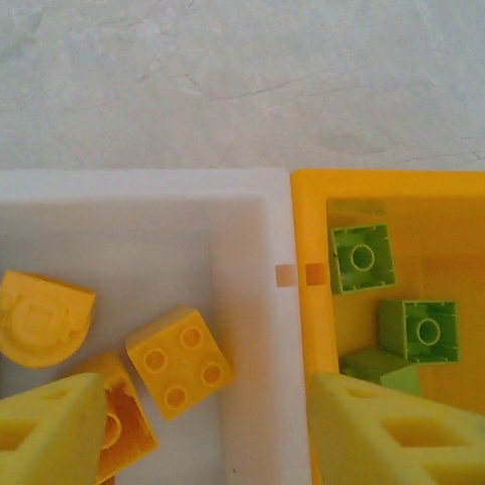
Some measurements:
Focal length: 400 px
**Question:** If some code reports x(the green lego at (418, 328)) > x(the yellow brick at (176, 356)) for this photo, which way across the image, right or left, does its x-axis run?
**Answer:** right

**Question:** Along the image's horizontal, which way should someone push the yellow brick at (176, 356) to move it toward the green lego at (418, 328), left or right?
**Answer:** right

